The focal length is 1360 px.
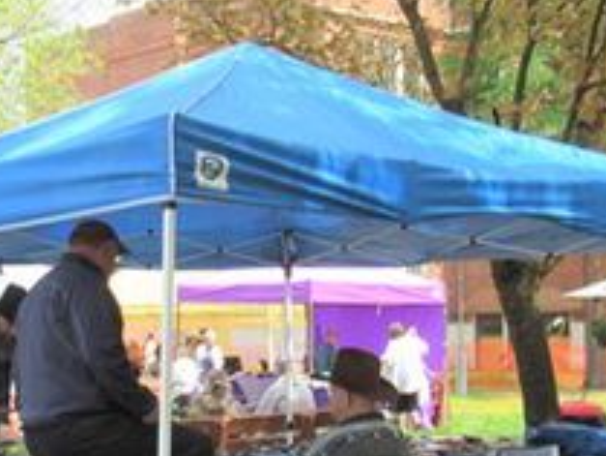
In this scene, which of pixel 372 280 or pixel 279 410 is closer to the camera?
pixel 279 410

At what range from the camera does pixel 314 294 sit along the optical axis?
20.4 m

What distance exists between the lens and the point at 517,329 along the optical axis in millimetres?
12804

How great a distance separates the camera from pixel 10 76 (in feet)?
64.8

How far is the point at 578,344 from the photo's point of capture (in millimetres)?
34784

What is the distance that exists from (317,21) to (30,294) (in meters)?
7.90

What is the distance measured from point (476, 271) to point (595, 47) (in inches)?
1003

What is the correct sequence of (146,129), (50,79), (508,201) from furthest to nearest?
(50,79), (508,201), (146,129)

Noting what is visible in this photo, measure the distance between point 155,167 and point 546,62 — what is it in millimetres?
9276

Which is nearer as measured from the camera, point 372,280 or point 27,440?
point 27,440

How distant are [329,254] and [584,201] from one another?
3.89 metres

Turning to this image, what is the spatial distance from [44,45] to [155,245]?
10253 mm

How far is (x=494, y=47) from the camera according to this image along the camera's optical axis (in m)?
13.7

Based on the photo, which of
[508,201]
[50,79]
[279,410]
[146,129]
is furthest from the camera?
[50,79]

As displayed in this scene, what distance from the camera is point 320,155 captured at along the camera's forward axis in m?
5.55

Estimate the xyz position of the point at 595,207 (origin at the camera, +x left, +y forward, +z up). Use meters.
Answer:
(-1.45, 6.91, 0.10)

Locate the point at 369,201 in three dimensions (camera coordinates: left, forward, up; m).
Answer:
(-0.28, 5.74, 0.11)

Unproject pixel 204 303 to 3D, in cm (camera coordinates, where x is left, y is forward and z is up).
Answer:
(156, 2147, -119)

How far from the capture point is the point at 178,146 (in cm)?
502

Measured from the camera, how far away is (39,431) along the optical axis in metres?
5.51

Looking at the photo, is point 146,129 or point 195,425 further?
point 195,425

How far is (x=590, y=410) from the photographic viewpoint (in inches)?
380

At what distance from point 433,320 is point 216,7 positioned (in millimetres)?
10836
